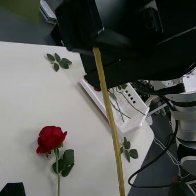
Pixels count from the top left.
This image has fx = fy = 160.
* **camera depth of pixel 25,46:** 666 mm
* **Distance (pixel 20,55, pixel 161,123):** 3430 mm
* **pixel 76,149 observed depth:** 544 mm
* **pixel 54,35 depth value:** 2409 mm
